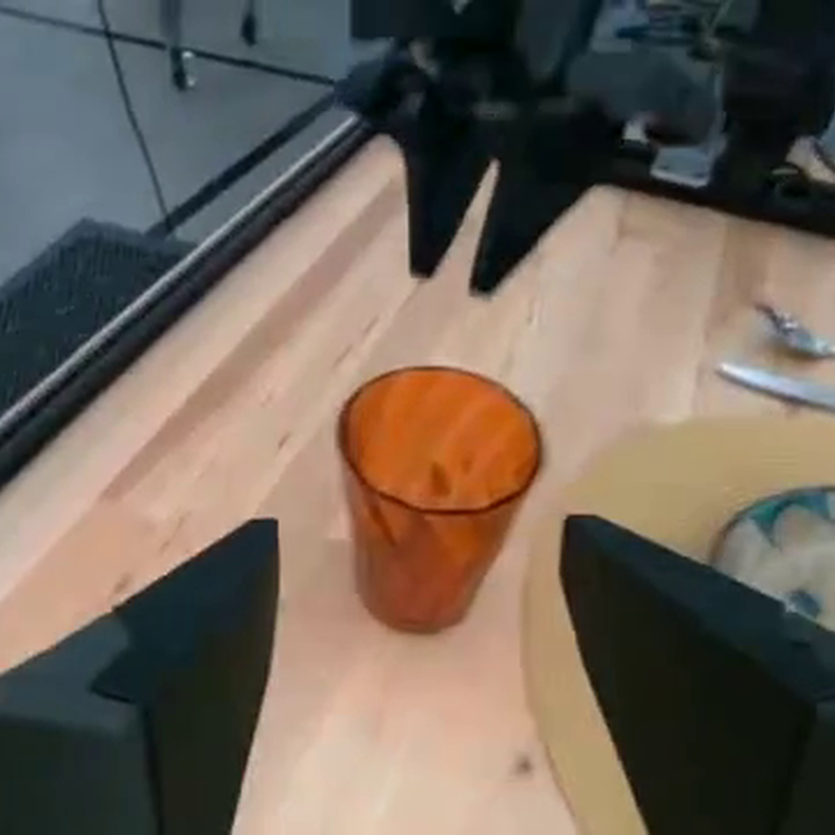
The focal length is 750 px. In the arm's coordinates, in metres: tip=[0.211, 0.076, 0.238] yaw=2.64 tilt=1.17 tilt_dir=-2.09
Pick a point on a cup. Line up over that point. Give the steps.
Cup: at (437, 430)
Where the gripper would land: below the picture
Gap right in the picture ≈ 0.032 m
Gap up in the picture ≈ 0.195 m
Picture right, in the arm's axes = (cos(yaw), sin(yaw)) = (cos(2.64), sin(2.64)) = (-0.877, 0.481)
Picture up, in the arm's axes = (-sin(yaw), cos(yaw)) = (-0.481, -0.877)
Move = gap right × picture right + gap up × picture up = 0.032 × (-0.877, 0.481) + 0.195 × (-0.481, -0.877) = (-0.122, -0.156) m
Target = tip + move = (0.211, 0.076) + (-0.122, -0.156) = (0.089, -0.080) m
Distance to move = √((-0.122)² + (-0.156)²) = 0.198 m
Lined up to begin with (within 0.02 m)? 0.198 ≥ 0.02, so no
